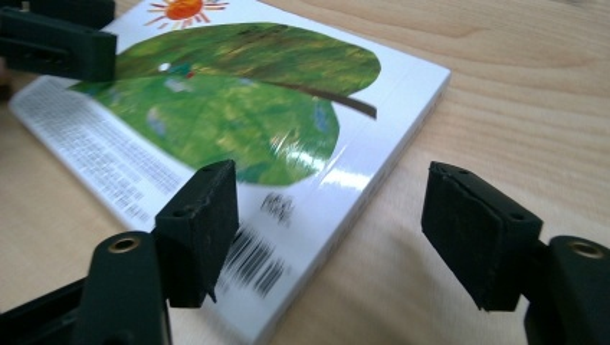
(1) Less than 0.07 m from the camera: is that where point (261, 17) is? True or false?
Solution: false
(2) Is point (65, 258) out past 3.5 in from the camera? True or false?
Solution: true
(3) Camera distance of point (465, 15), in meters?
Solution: 0.170 m
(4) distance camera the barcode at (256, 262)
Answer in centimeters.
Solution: 9.2 cm
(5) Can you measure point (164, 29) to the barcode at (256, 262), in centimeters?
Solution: 15.2 cm
